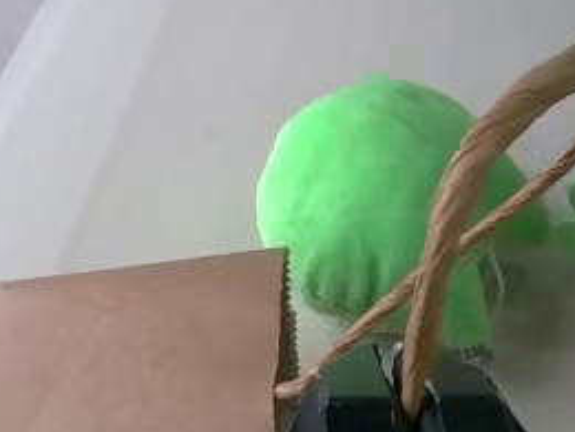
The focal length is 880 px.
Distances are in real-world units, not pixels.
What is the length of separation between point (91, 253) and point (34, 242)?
0.068 feet

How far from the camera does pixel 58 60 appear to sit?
15.27 inches

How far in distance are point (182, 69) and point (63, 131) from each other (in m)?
0.063

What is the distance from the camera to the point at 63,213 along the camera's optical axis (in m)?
0.309

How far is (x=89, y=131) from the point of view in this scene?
1.140 feet

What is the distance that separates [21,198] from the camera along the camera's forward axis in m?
0.316

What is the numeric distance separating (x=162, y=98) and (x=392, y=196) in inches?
6.11

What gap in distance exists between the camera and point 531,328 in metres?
0.262

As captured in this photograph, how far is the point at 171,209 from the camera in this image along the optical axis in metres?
0.311

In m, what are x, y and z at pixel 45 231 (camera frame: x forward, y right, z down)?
(0.302, -0.082, 0.006)

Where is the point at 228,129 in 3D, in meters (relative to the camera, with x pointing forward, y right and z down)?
(0.349, -0.023, -0.033)

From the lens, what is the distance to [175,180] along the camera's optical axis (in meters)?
0.324

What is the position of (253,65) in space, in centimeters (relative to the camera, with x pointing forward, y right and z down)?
(38.6, -1.4, -6.3)

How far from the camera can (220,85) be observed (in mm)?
373

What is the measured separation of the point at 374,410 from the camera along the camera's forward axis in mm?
72
